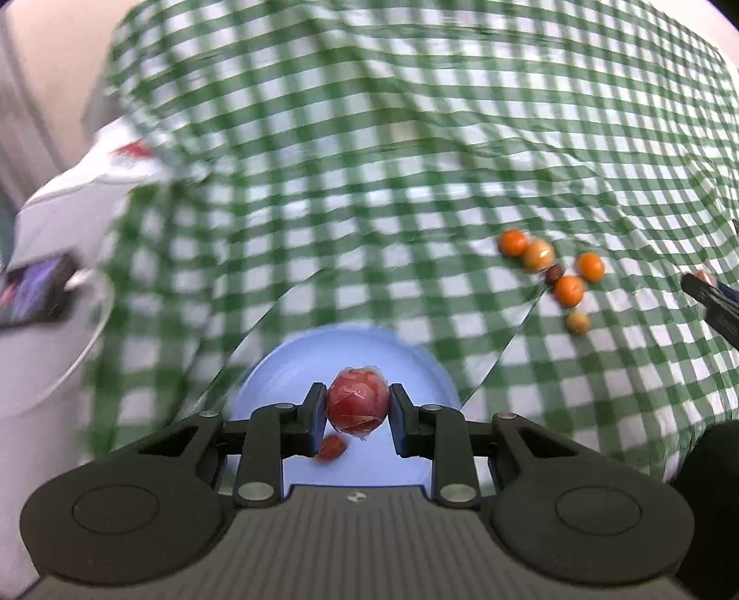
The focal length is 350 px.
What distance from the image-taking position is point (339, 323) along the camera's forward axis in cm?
36.9

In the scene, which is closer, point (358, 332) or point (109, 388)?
point (109, 388)

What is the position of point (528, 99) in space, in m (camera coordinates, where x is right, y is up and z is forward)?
(0.298, 0.370, 0.469)

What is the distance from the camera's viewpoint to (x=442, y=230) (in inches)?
17.53

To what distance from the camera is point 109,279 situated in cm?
26.8

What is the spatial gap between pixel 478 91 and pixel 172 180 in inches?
19.23

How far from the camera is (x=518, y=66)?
447 millimetres

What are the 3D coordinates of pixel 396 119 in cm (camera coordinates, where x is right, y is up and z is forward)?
(5.8, 29.6, 47.9)

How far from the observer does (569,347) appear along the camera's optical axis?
1.088 ft

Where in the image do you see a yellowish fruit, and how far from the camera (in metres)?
(578, 321), 0.334 metres

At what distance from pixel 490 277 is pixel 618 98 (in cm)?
54.7

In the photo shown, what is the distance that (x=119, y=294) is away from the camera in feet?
0.89

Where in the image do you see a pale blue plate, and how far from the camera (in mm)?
(287,374), 323 mm

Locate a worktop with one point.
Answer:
(415, 184)

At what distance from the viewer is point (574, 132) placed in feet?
1.58

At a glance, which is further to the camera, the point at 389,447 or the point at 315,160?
the point at 315,160

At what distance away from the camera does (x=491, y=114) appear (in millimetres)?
467

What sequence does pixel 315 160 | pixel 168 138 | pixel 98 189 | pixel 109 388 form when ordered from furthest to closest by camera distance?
pixel 315 160, pixel 168 138, pixel 98 189, pixel 109 388

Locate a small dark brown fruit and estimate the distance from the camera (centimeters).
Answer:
[554, 273], 37.8 centimeters

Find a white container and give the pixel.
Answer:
(41, 369)

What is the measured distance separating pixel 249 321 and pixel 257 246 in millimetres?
123

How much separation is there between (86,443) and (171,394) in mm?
91
